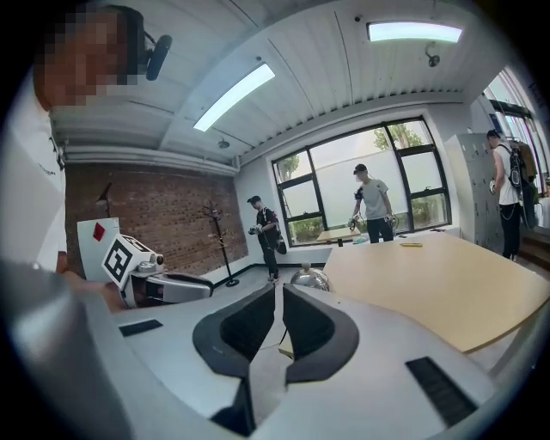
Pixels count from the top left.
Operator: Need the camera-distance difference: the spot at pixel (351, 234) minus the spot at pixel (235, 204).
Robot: Approximately -1.55 metres
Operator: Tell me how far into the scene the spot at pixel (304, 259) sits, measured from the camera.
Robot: Approximately 2.70 metres
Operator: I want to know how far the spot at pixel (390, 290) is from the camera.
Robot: Approximately 0.38 metres
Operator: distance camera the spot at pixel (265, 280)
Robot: Approximately 2.41 metres
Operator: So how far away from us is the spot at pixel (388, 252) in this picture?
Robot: Approximately 0.70 metres
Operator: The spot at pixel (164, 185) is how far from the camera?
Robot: Approximately 1.83 metres
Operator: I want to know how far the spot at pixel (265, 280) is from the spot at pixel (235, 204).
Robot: Approximately 1.98 metres
